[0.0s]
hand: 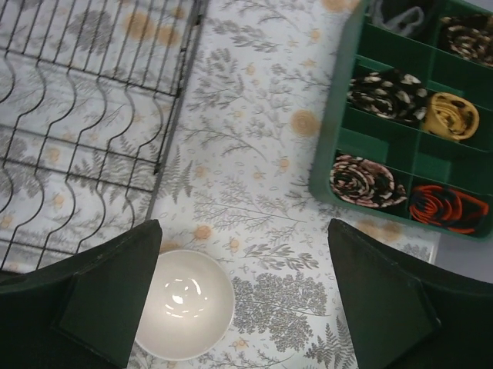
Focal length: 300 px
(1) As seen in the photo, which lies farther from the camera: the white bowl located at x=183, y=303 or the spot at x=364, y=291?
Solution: The white bowl located at x=183, y=303.
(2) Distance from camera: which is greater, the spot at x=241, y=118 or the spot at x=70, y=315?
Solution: The spot at x=241, y=118 is farther.
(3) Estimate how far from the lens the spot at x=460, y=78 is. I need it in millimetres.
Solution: 447 millimetres, roughly.
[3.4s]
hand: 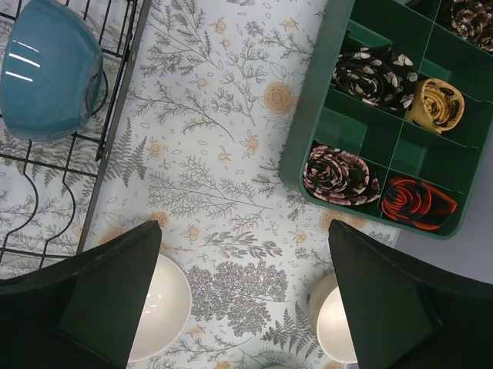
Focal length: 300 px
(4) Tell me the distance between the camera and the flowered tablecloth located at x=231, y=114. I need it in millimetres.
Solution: 365 millimetres from the camera.
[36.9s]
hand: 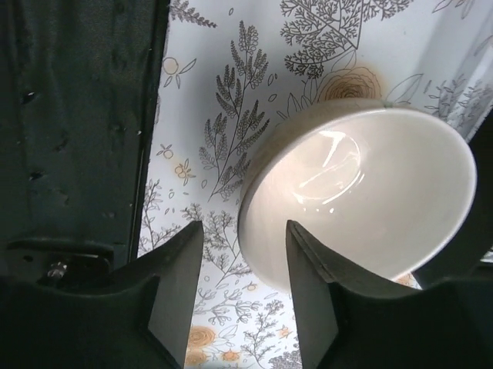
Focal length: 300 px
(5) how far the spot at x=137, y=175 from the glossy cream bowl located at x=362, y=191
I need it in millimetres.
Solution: I'd say 150 millimetres.
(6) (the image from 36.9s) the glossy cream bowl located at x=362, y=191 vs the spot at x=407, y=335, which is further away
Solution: The glossy cream bowl located at x=362, y=191 is the farther one.
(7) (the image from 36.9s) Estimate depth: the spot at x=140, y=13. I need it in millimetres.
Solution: I'd say 144 millimetres.
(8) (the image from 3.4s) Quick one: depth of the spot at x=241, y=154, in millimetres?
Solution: About 374 millimetres from the camera.
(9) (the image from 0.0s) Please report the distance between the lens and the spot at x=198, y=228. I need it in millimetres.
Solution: Somewhere near 398 millimetres.
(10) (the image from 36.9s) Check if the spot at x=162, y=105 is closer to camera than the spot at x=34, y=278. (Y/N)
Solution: Y
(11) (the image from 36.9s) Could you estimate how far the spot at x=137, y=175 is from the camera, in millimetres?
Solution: It's roughly 193 millimetres from the lens.
